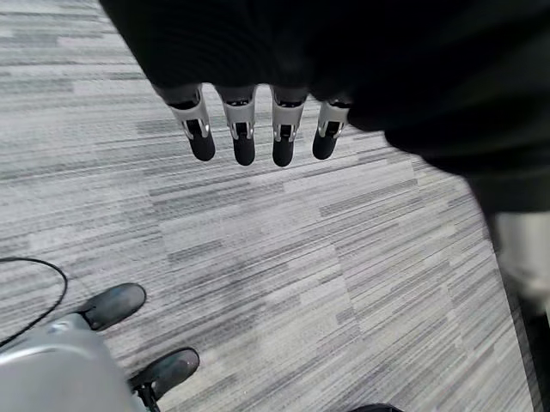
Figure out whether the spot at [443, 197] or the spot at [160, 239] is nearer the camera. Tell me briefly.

The nearer one is the spot at [160, 239].

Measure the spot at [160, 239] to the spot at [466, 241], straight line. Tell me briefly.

The distance is about 121.7cm.

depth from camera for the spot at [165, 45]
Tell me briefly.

The camera is 7.0cm from the spot at [165, 45].

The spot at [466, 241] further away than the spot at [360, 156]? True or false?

True

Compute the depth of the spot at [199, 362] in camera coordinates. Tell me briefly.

Roughly 61.0cm.

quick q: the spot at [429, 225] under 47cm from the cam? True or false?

False

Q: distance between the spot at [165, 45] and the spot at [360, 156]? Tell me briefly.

Best guess: 91.4cm.

